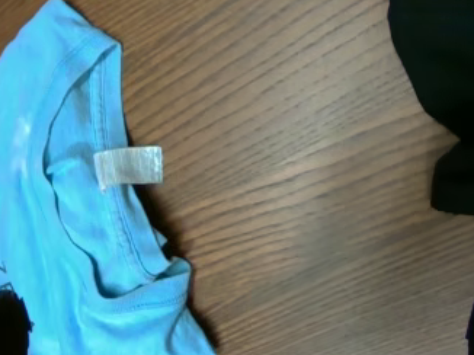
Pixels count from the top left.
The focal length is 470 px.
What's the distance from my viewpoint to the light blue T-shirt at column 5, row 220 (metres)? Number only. 0.347
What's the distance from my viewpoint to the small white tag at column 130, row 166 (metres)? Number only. 0.337
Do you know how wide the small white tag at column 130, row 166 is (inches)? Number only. 1.0
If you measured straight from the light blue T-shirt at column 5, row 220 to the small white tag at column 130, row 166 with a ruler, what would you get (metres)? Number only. 0.104
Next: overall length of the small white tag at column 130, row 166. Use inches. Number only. 1.8
